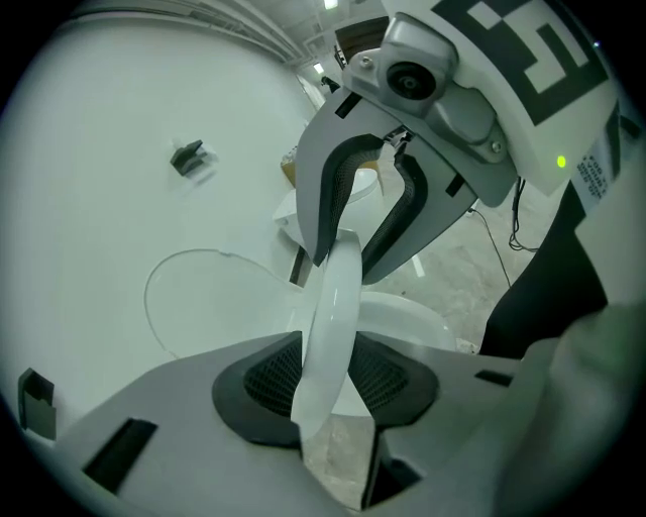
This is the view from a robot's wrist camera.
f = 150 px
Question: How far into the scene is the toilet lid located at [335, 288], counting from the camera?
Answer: About 0.090 m

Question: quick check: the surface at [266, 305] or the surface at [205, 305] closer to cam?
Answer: The surface at [205, 305]

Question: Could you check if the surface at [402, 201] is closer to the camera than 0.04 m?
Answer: No

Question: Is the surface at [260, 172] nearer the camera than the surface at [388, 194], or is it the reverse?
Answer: The surface at [260, 172]

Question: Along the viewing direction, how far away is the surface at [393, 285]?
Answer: About 0.811 m

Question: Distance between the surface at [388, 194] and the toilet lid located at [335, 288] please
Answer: About 1.544 m

